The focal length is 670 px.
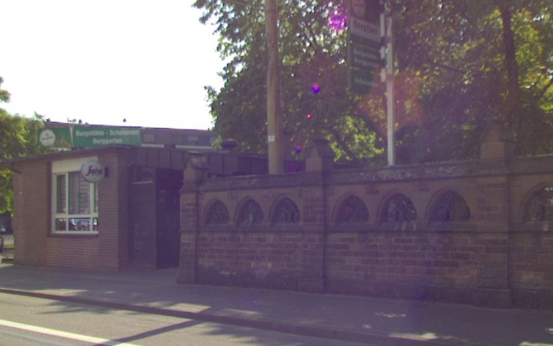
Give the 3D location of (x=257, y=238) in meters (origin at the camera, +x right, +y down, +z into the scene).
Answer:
(-0.38, 1.28, 13.59)

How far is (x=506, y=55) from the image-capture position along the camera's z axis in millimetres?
12870

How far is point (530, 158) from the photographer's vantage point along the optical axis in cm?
1026

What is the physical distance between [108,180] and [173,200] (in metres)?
1.93

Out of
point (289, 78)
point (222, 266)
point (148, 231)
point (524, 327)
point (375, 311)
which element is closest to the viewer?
point (524, 327)

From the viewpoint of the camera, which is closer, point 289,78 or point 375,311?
point 375,311

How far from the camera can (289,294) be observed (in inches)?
494

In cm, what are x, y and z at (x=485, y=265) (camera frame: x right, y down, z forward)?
(321, 139, 1037)

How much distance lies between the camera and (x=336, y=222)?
12512mm

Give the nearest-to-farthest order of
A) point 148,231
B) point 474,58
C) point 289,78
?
point 474,58
point 148,231
point 289,78

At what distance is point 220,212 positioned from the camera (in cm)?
1458

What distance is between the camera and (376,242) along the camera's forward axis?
11755mm

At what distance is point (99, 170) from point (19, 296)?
16.5 ft

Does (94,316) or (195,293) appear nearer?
(94,316)

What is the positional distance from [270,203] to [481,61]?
5.73 meters

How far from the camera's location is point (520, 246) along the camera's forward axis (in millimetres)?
10166

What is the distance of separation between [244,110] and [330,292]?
21961 millimetres

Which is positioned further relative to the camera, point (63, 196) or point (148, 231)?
point (63, 196)

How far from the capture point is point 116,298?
521 inches

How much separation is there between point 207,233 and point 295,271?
251 cm

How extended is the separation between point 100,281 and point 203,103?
676 inches

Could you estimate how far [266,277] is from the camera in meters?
13.5

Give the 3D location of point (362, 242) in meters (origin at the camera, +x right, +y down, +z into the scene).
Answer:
(1.52, 1.20, 11.98)
